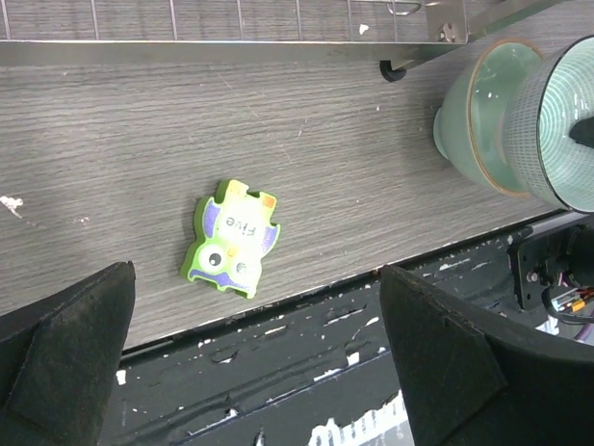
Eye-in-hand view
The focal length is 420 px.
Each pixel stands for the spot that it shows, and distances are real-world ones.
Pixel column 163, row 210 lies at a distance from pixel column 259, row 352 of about 12.1 cm.
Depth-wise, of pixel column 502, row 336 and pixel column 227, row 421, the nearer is pixel column 502, row 336.
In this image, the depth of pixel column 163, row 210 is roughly 25.6 cm.
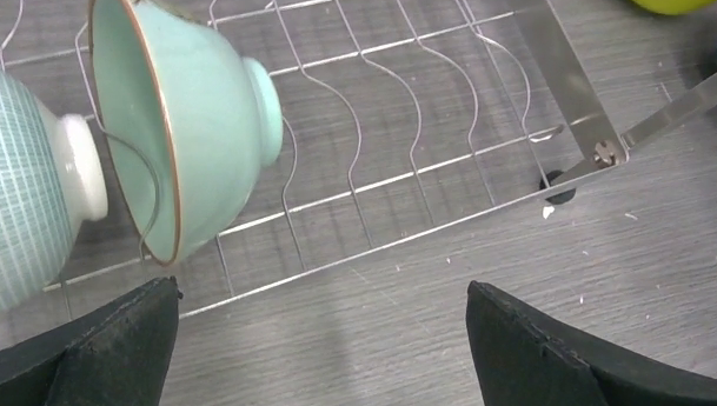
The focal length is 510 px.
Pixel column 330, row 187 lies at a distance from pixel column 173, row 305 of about 19.5 cm.
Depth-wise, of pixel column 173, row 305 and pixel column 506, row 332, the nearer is pixel column 506, row 332.
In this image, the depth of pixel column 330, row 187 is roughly 32.7 cm.
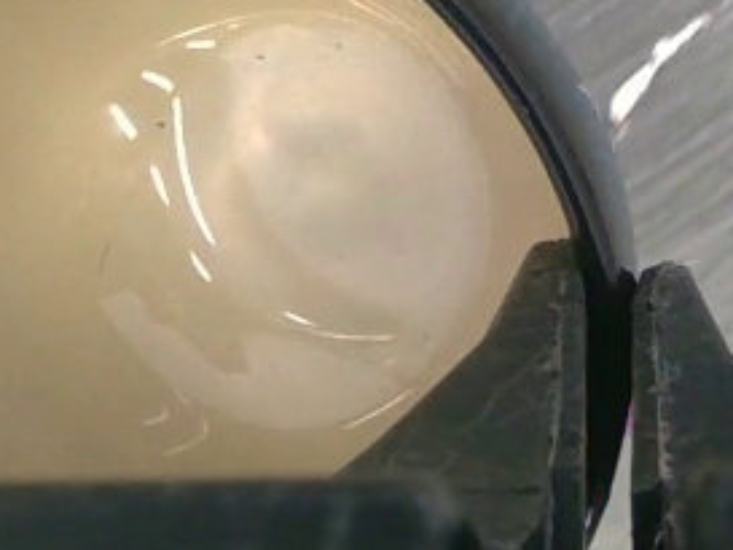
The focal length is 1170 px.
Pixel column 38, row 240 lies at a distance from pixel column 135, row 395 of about 2.7 cm.
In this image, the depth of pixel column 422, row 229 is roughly 17.2 cm.
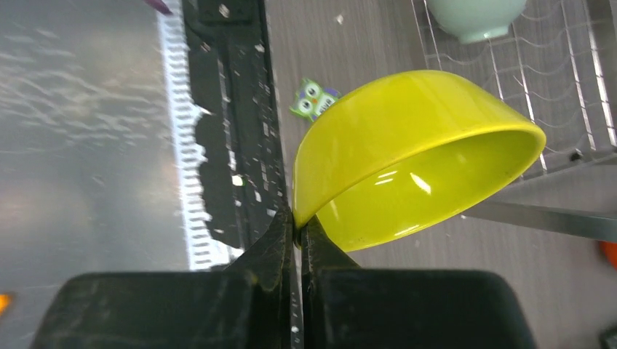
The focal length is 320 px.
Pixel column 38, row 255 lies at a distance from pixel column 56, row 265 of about 2.3 cm.
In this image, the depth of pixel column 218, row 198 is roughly 40.7 cm.
